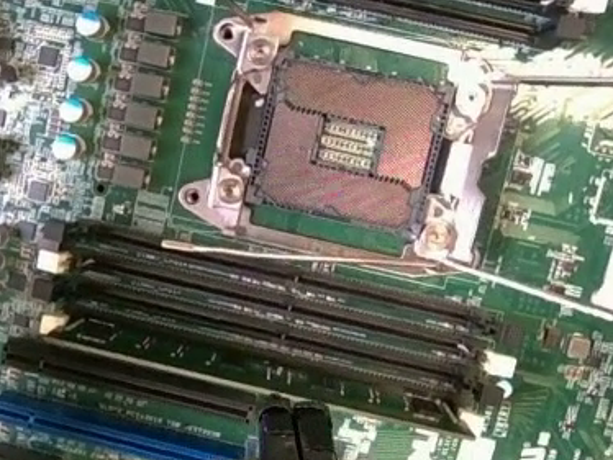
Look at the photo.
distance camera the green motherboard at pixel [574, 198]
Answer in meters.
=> 0.221
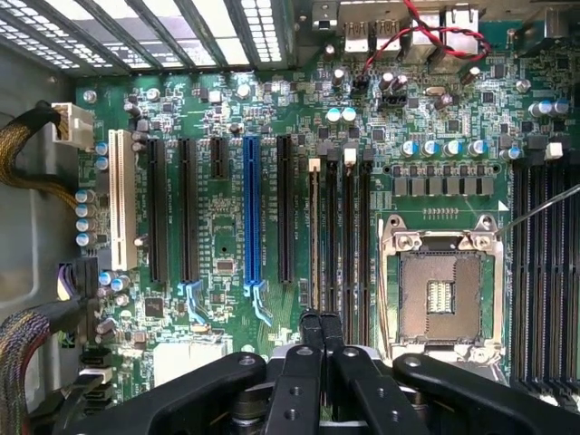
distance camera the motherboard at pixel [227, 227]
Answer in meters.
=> 0.227
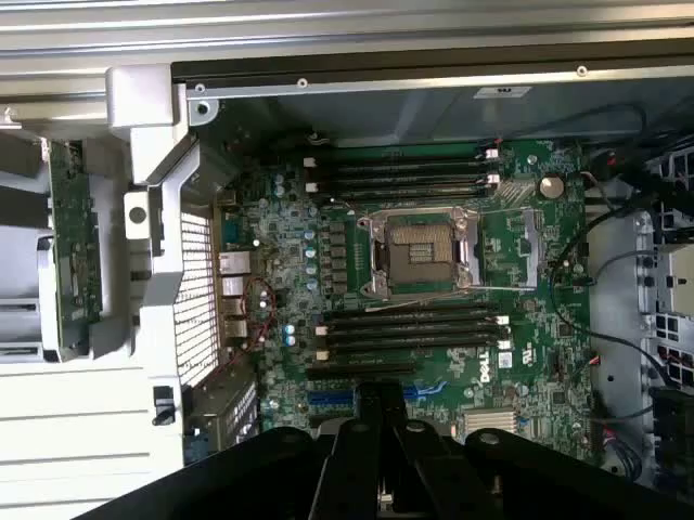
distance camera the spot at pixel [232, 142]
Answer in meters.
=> 0.289
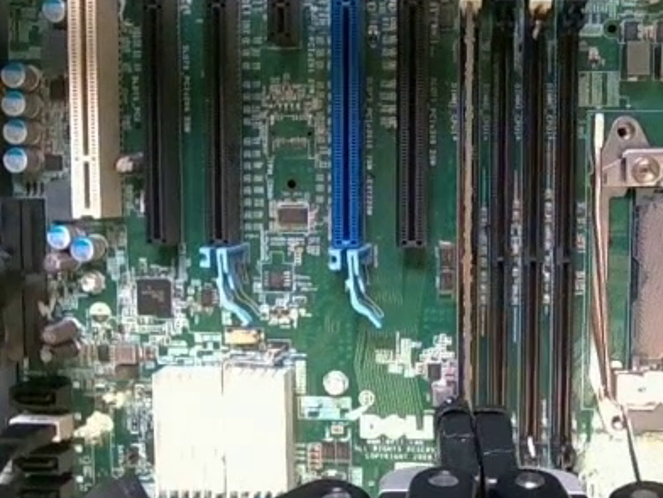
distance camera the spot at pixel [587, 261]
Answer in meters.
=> 0.204
